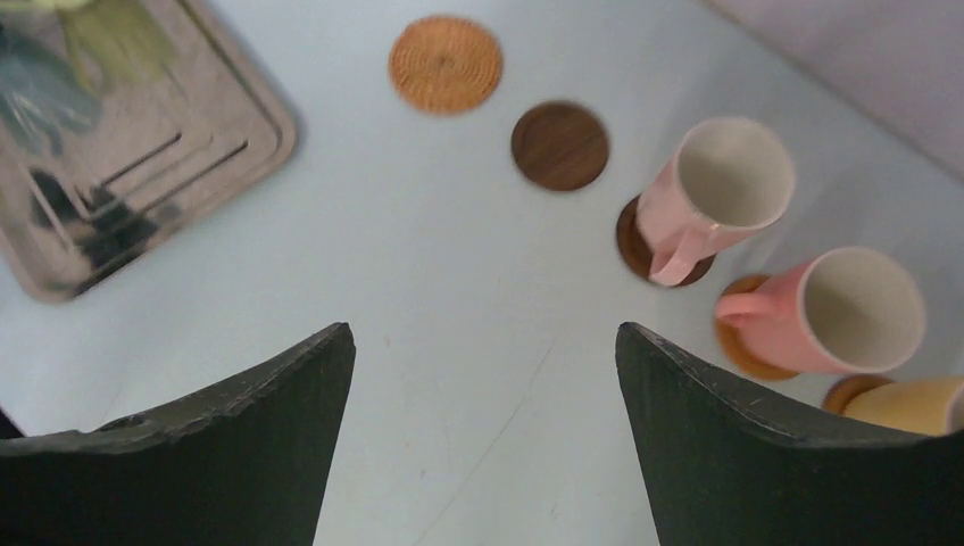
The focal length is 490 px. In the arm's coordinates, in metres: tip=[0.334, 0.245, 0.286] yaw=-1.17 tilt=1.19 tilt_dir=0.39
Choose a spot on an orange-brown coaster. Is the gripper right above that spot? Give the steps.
Orange-brown coaster: at (447, 54)
Spot straight below the gripper: (480, 392)
Error right in the picture ≈ -0.033 m
Error up in the picture ≈ 0.315 m
Picture right, in the arm's axes = (cos(yaw), sin(yaw)) = (cos(-1.17), sin(-1.17)) = (0.390, -0.921)
Picture up, in the arm's axes = (-sin(yaw), cos(yaw)) = (0.921, 0.390)
Move = error right × picture right + error up × picture up = -0.033 × (0.390, -0.921) + 0.315 × (0.921, 0.390) = (0.277, 0.153) m
Goal = tip + move = (0.334, 0.245) + (0.277, 0.153) = (0.611, 0.398) m
Length of the move = √(0.277² + 0.153²) = 0.316 m
Lined up (within 0.02 m)? 0.316 ≥ 0.02, so no
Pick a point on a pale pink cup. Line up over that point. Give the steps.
Pale pink cup: at (717, 196)
Spot straight below the gripper: (480, 392)
Error right in the picture ≈ 0.183 m
Error up in the picture ≈ 0.142 m
Picture right, in the arm's axes = (cos(yaw), sin(yaw)) = (cos(-1.17), sin(-1.17)) = (0.390, -0.921)
Picture up, in the arm's axes = (-sin(yaw), cos(yaw)) = (0.921, 0.390)
Move = error right × picture right + error up × picture up = 0.183 × (0.390, -0.921) + 0.142 × (0.921, 0.390) = (0.202, -0.113) m
Goal = tip + move = (0.334, 0.245) + (0.202, -0.113) = (0.536, 0.132) m
Length of the move = √(0.202² + (-0.113)²) = 0.231 m
Lined up to begin with (within 0.02 m)? 0.231 ≥ 0.02, so no
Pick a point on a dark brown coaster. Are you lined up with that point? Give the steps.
Dark brown coaster: at (561, 141)
Spot straight below the gripper: (480, 392)
Error right in the picture ≈ 0.074 m
Error up in the picture ≈ 0.223 m
Picture right, in the arm's axes = (cos(yaw), sin(yaw)) = (cos(-1.17), sin(-1.17)) = (0.390, -0.921)
Picture up, in the arm's axes = (-sin(yaw), cos(yaw)) = (0.921, 0.390)
Move = error right × picture right + error up × picture up = 0.074 × (0.390, -0.921) + 0.223 × (0.921, 0.390) = (0.234, 0.019) m
Goal = tip + move = (0.334, 0.245) + (0.234, 0.019) = (0.568, 0.264) m
Length of the move = √(0.234² + 0.019²) = 0.235 m
Lined up (within 0.02 m)? 0.235 ≥ 0.02, so no
